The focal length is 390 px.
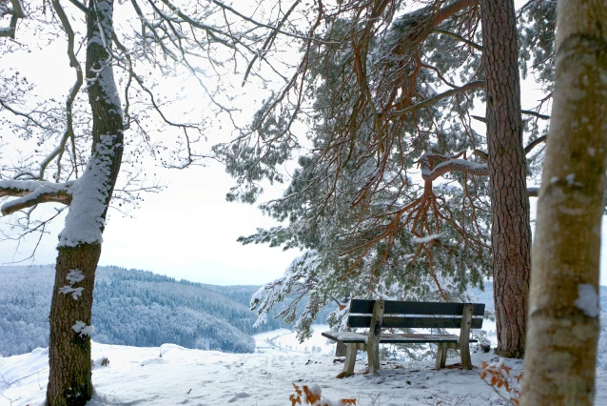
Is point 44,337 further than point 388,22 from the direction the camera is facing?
Yes

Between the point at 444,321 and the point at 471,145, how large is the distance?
4200 mm

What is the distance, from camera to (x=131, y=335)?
36.9 m

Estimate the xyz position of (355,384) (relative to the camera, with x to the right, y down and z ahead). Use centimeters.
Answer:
(62, 218, 466)

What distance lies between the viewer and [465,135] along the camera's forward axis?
27.7ft

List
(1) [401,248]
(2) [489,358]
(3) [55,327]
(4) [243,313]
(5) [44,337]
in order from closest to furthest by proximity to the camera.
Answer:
(3) [55,327], (2) [489,358], (1) [401,248], (5) [44,337], (4) [243,313]

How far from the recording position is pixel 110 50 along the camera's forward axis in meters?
4.68

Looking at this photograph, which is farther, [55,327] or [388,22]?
[388,22]

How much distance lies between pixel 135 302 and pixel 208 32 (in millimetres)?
43010

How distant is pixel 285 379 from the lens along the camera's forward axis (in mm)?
5392

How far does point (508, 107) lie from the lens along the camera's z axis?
5041 millimetres

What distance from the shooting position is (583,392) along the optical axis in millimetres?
908

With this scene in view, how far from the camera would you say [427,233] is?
743cm

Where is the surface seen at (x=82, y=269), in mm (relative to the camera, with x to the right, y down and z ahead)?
(-2521, 755, 4357)

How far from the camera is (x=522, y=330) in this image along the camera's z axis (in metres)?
4.73

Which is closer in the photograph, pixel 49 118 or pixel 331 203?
pixel 49 118

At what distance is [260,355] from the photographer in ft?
29.0

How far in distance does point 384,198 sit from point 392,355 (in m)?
7.50

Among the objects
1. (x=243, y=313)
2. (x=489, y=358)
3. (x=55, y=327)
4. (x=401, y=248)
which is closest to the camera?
(x=55, y=327)

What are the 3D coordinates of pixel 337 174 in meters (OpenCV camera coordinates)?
(0.56, -0.46, 6.57)

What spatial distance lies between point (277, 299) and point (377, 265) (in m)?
3.55

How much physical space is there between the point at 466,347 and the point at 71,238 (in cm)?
507

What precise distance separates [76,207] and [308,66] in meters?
3.86
